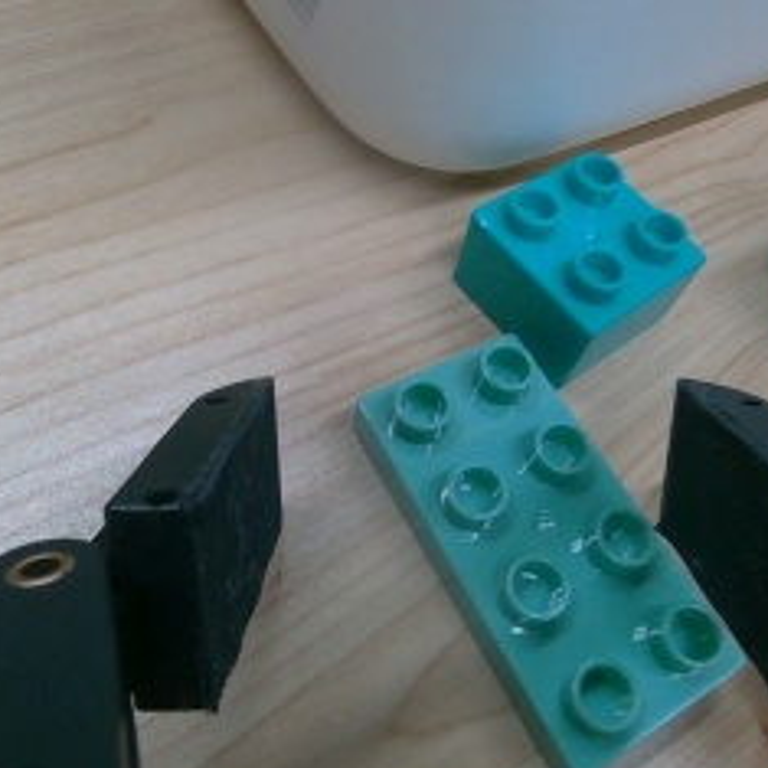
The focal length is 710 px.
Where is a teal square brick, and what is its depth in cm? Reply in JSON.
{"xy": [599, 632], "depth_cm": 10.1}
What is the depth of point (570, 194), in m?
0.13
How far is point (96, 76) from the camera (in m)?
0.16
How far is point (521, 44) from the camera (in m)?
0.12
